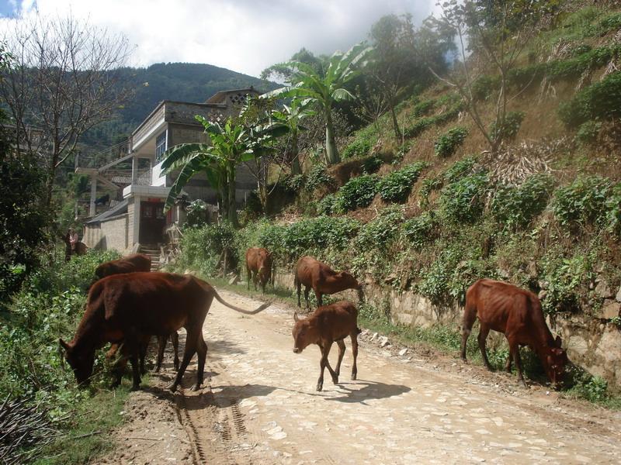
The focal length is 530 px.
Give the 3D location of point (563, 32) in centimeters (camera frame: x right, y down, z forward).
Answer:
(995, -785, 2095)

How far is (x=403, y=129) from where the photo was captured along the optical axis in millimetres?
25141

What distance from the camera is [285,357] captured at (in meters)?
9.62

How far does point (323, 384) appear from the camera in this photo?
803cm

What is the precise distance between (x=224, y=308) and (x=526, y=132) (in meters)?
10.4

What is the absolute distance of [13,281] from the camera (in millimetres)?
11812

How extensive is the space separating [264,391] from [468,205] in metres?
7.25

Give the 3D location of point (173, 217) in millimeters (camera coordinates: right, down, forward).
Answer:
(-7331, -810, 28562)

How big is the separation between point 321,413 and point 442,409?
1629 millimetres

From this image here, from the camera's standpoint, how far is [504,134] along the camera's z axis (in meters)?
16.7

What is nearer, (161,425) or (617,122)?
(161,425)

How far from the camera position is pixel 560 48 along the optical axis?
19312 millimetres

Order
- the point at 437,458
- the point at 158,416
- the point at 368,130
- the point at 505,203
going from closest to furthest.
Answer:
1. the point at 437,458
2. the point at 158,416
3. the point at 505,203
4. the point at 368,130

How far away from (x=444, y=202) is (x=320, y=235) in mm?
4467

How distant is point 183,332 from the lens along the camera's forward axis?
1212 centimetres

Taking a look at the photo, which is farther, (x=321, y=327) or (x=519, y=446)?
(x=321, y=327)

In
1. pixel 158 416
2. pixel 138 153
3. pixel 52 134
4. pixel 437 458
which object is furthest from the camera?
pixel 138 153

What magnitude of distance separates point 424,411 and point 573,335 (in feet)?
10.9

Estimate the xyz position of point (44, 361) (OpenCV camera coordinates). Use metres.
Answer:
(-3.65, 1.77, 7.32)

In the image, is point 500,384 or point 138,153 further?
point 138,153

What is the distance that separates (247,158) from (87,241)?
16.8 m

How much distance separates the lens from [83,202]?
57.8m

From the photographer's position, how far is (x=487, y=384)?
851 cm
